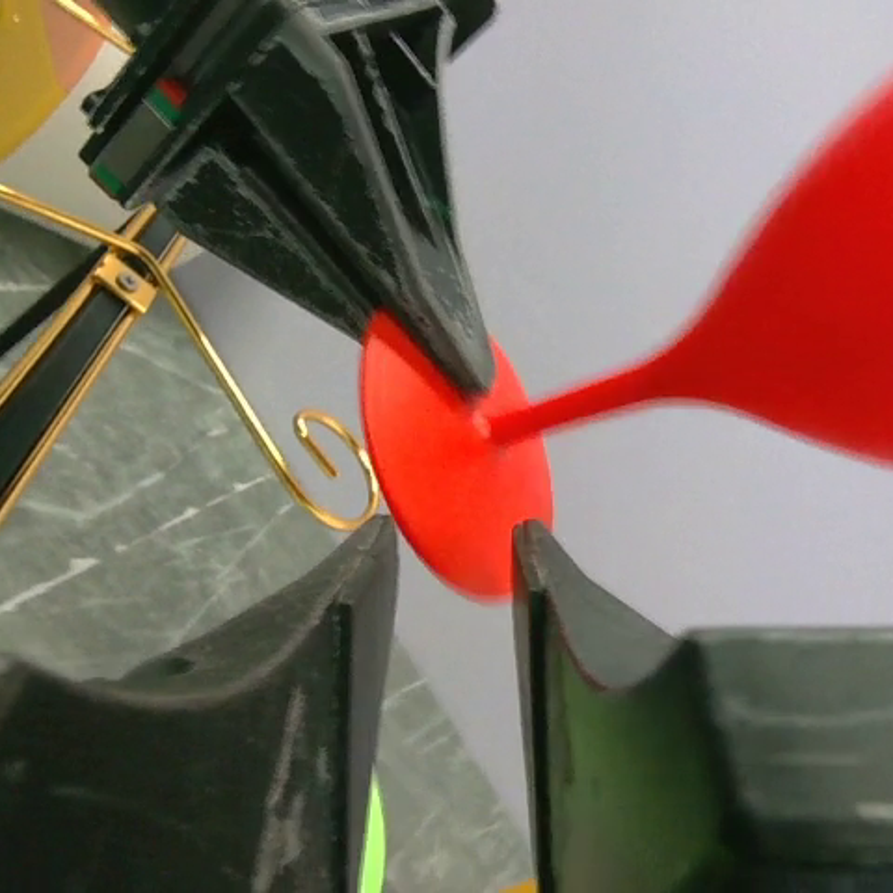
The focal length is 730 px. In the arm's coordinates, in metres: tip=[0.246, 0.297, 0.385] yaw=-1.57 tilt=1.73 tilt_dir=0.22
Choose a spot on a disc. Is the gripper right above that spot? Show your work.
Disc: at (458, 492)
Where the gripper would land: (467, 523)
Gap right in the picture ≈ 0.001 m
Gap up in the picture ≈ 0.014 m
Picture right, in the arm's axes = (cos(yaw), sin(yaw)) = (cos(-1.57), sin(-1.57)) = (0.001, -1.000)
Picture up, in the arm's axes = (-sin(yaw), cos(yaw)) = (1.000, 0.001)
Move = gap right × picture right + gap up × picture up = 0.001 × (0.001, -1.000) + 0.014 × (1.000, 0.001) = (0.014, -0.001) m
Target = tip + move = (0.246, 0.297) + (0.014, -0.001) = (0.260, 0.296) m
Distance to move = √(0.014² + (-0.001)²) = 0.014 m
Lined up (within 0.02 m)? 0.014 < 0.02, so yes
